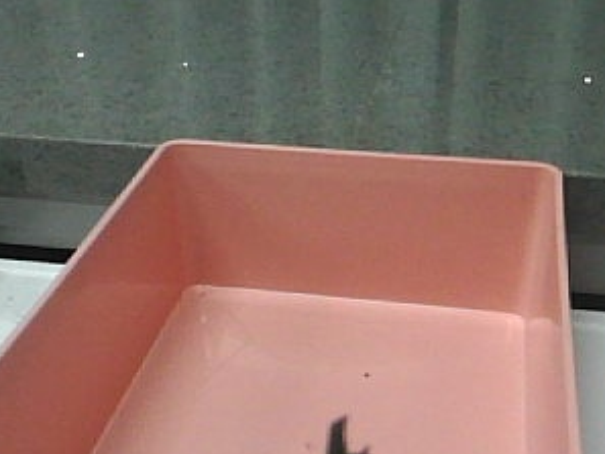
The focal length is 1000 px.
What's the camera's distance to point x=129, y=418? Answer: 53.4 cm, roughly.
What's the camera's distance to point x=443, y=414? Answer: 53.7 cm, roughly.
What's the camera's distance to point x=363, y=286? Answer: 63.1 cm, roughly.
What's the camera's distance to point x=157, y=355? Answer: 58.4 cm, roughly.
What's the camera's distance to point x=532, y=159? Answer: 61.3 cm, roughly.
